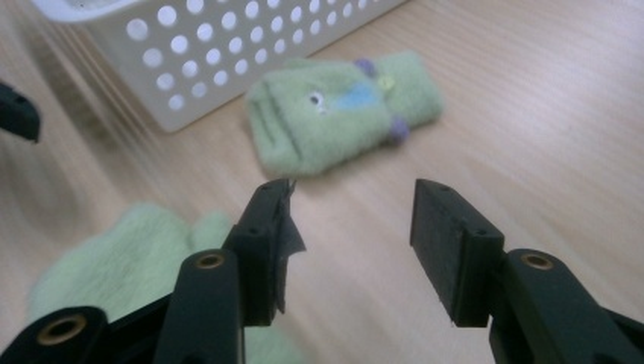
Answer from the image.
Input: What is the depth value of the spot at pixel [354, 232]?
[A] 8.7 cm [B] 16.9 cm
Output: [B] 16.9 cm
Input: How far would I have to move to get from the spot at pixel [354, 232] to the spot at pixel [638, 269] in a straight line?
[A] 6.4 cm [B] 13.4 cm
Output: [B] 13.4 cm
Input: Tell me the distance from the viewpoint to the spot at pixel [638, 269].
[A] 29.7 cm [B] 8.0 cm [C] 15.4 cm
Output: [C] 15.4 cm
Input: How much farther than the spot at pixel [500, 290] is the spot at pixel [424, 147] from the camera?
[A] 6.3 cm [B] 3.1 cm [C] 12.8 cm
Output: [C] 12.8 cm
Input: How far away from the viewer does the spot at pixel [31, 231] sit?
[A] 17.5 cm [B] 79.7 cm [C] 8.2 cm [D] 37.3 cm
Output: [A] 17.5 cm
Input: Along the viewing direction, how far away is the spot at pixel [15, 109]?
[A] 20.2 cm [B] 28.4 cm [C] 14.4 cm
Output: [C] 14.4 cm
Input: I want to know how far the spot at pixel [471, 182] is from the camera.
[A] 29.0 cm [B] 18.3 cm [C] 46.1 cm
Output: [B] 18.3 cm
